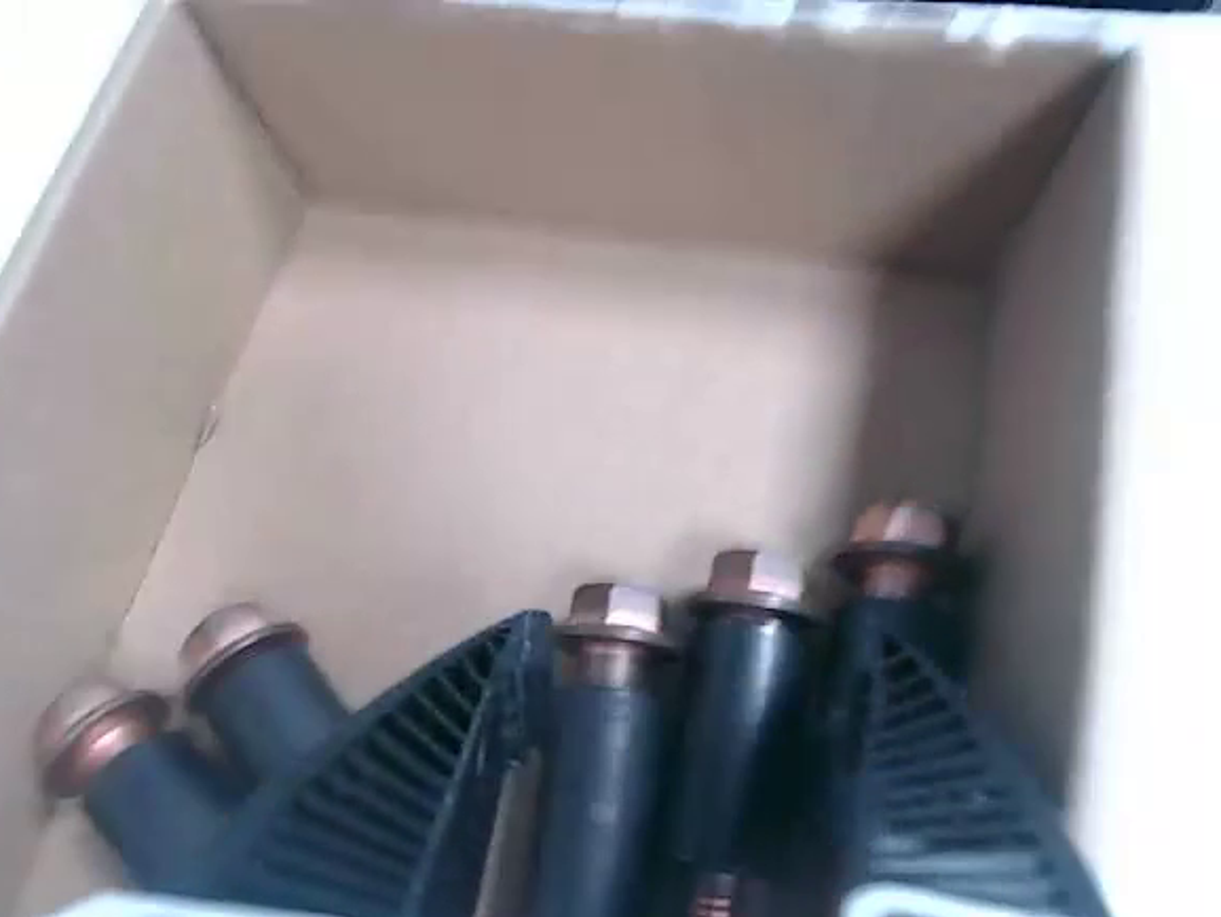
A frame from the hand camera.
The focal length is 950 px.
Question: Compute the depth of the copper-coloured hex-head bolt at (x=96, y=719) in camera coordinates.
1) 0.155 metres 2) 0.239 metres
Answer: 1)

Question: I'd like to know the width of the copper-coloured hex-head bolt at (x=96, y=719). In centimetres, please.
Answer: 2.1 centimetres

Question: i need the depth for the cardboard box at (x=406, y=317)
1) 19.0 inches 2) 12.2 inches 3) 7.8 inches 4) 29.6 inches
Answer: 3)

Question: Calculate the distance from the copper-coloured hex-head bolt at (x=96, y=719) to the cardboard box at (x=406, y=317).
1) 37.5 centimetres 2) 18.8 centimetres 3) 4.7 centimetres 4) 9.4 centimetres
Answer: 4)

